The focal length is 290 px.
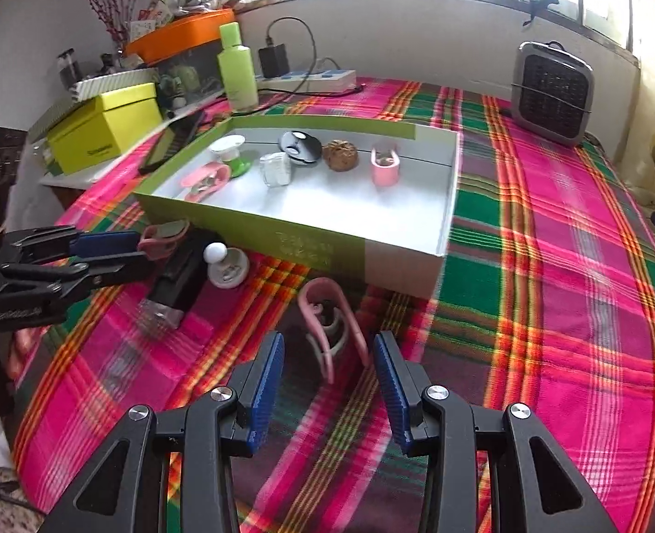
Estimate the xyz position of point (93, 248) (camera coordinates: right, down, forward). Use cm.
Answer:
(-17.2, -1.4, 15.7)

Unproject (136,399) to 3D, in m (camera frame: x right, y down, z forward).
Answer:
(-0.108, 0.075, 0.122)

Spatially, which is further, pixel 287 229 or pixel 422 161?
pixel 422 161

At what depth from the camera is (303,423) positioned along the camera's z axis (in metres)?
0.113

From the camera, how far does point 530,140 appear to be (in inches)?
10.58

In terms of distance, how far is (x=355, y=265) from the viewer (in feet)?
0.483

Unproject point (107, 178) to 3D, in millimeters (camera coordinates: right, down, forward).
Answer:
(-346, -139, 334)

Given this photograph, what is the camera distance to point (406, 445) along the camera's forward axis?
0.210ft

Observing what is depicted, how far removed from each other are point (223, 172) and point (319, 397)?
8.08 inches

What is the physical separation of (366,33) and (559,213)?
1.759 feet

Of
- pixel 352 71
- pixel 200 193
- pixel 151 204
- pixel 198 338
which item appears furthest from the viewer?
pixel 352 71

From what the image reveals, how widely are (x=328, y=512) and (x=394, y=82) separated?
1.863ft

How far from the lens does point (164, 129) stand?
14.71 inches

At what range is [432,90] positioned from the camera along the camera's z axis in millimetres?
393

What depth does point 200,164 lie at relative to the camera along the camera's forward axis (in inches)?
10.16

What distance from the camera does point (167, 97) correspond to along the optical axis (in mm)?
535

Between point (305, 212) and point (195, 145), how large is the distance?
148mm

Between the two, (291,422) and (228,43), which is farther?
(228,43)

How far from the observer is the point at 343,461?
100 millimetres

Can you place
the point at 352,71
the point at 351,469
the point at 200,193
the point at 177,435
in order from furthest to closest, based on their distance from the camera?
the point at 352,71, the point at 200,193, the point at 351,469, the point at 177,435

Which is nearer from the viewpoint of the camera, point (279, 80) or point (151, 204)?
point (151, 204)

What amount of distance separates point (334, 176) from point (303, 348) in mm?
147

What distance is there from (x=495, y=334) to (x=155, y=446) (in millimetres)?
153
